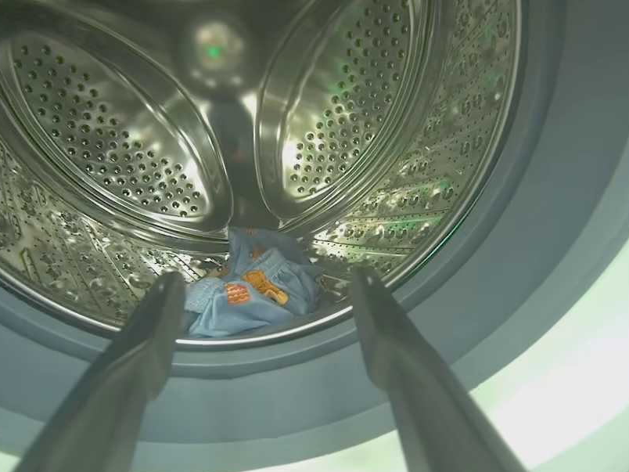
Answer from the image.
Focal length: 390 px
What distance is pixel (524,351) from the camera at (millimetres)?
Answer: about 198 millimetres
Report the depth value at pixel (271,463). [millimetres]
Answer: about 209 millimetres
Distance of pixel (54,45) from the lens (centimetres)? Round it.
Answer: about 34 centimetres
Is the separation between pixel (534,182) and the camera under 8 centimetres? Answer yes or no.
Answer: no
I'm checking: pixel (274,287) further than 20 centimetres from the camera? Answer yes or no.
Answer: yes
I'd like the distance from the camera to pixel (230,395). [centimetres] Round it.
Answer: about 21 centimetres
